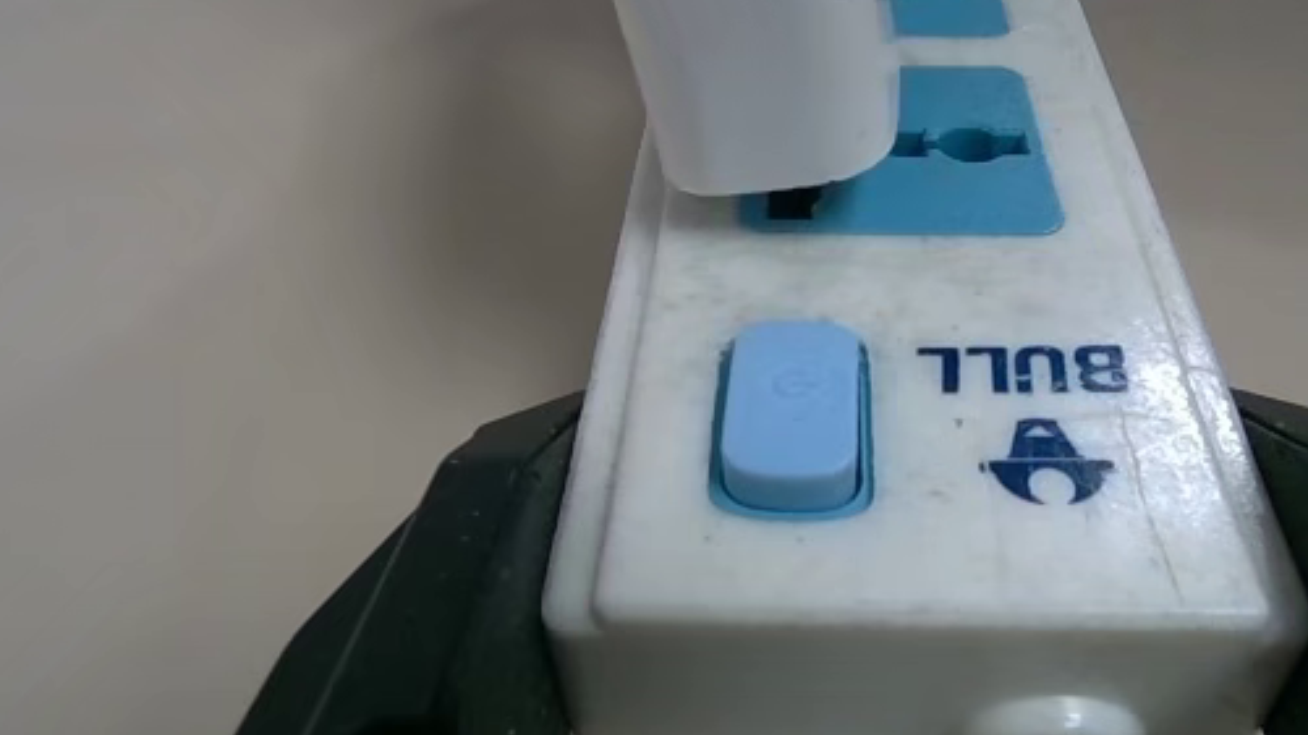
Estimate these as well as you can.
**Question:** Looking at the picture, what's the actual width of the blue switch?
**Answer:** ~1.2 centimetres.

